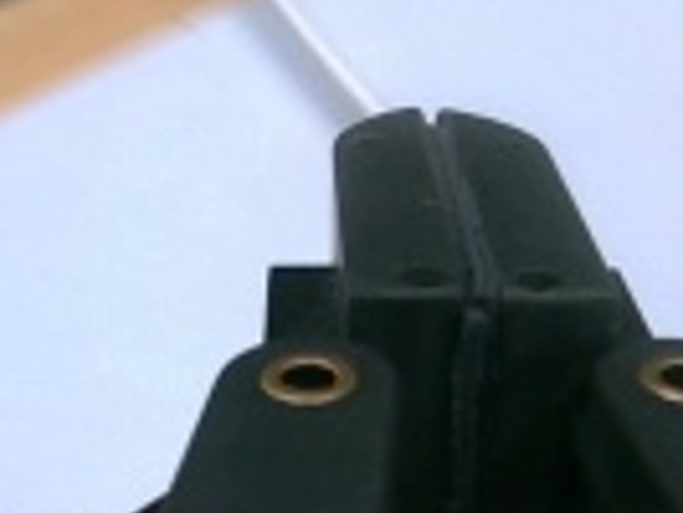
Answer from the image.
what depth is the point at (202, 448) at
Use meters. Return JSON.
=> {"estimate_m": 0.071}
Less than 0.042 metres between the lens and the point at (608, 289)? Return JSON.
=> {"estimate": false}
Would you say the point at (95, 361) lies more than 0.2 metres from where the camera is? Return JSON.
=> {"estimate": true}
